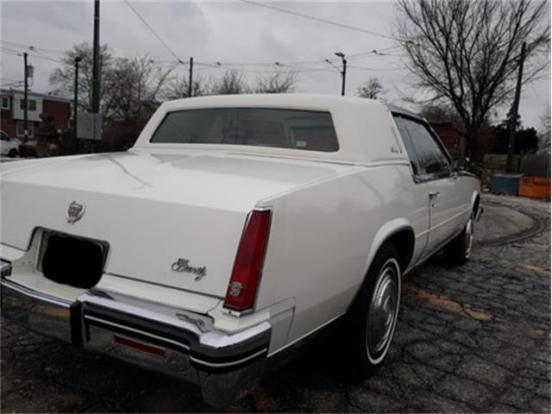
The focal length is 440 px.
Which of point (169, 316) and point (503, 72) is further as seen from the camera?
point (503, 72)

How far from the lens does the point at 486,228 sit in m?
7.73

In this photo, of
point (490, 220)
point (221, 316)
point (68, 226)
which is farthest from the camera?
point (490, 220)

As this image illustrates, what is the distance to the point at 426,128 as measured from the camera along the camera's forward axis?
3896mm

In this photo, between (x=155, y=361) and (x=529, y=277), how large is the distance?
4.48 m

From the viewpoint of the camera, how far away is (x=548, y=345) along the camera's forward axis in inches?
120

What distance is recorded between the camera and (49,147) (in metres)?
26.8

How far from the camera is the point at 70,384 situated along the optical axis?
7.36 ft

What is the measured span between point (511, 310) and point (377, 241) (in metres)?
2.20

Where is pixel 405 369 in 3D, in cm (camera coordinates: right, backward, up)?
(77, -259, -96)

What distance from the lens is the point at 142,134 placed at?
11.4ft

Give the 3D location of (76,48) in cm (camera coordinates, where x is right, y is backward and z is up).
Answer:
(-1671, -3672, 1325)

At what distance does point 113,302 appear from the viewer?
1.68 metres

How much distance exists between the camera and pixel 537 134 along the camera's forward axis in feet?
136

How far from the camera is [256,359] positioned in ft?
5.14

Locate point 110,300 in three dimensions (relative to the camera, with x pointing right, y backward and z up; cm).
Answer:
(-64, -169, -36)

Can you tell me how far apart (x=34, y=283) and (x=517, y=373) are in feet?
8.84

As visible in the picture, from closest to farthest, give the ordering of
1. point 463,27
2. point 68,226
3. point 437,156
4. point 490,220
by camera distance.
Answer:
1. point 68,226
2. point 437,156
3. point 490,220
4. point 463,27

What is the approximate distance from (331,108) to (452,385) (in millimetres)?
1747

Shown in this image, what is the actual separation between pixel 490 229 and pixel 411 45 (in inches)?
533

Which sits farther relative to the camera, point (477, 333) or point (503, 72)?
point (503, 72)

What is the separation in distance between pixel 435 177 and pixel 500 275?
2099 mm

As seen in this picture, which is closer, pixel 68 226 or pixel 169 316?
pixel 169 316
